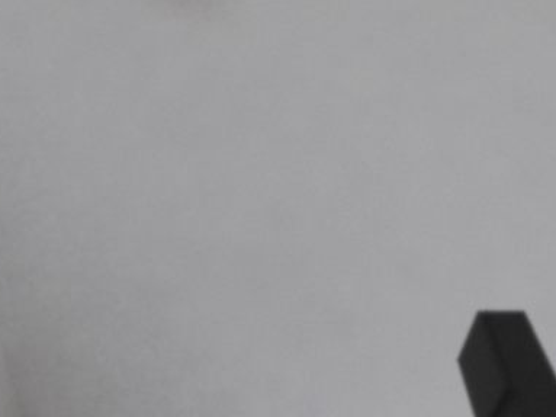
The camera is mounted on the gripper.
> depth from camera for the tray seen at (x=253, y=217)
147 millimeters
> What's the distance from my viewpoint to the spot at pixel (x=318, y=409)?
151 millimeters
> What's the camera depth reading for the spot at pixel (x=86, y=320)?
145 millimeters
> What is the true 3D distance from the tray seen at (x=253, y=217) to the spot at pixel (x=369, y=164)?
33 millimeters
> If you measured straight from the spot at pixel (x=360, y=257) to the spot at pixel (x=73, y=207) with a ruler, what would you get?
75 millimeters
